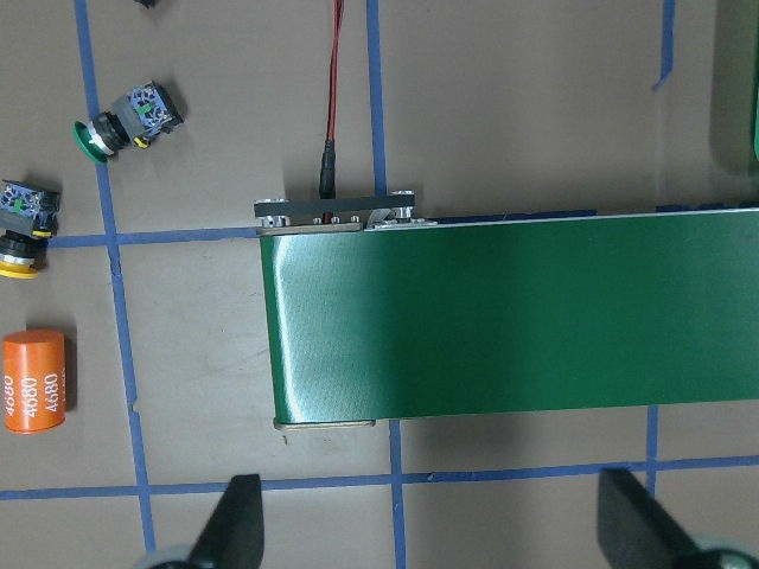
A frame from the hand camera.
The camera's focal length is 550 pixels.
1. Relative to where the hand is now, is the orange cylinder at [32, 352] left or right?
Left.
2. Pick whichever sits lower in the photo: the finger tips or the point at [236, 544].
The point at [236, 544].
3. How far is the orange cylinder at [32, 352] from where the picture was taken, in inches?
Around 18.2 in.
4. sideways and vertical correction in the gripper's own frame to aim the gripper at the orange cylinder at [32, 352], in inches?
Left: 12.2 in; down: 1.3 in.
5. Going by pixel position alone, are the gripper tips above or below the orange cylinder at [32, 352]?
Below.
